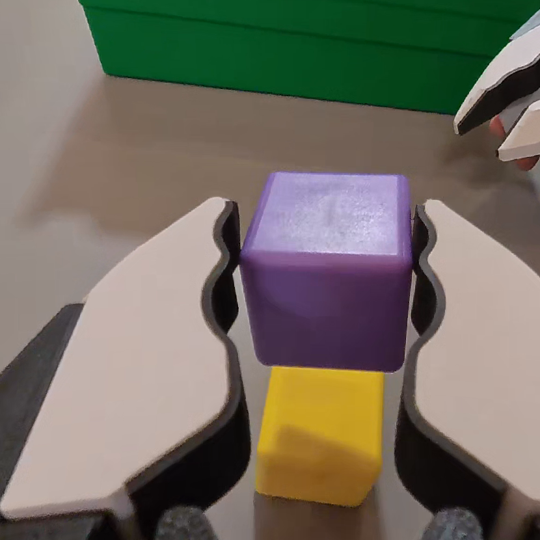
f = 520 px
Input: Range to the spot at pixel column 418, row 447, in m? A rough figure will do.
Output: 0.07 metres
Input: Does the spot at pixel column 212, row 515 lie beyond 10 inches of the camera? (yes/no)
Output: No
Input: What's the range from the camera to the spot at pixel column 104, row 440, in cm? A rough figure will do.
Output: 7 centimetres
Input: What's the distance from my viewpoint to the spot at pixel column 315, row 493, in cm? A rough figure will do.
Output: 19 centimetres
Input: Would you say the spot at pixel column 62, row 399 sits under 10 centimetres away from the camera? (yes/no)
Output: Yes
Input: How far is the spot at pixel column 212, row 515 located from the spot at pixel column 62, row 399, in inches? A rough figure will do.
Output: 6 inches
